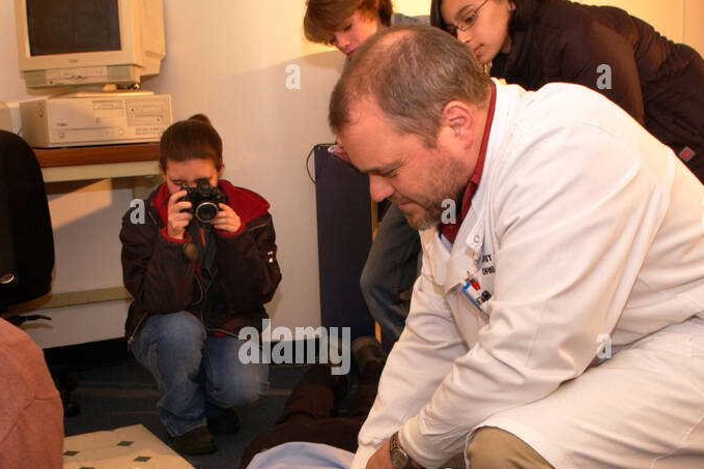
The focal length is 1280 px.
what is the distance from camera to point (x=107, y=91) minus the distance to point (x=580, y=466)
Roughly is fine.
approximately 7 feet
Tell me: point (x=507, y=128) or the crt computer monitor at (x=87, y=24), which is nearer the camera?
point (x=507, y=128)
What depth does the camera see the white lab coat at (x=603, y=324) at? Roughly is fine.
approximately 6 feet
From the camera, how far is point (x=2, y=432)? Roughly is fine.
approximately 4 feet
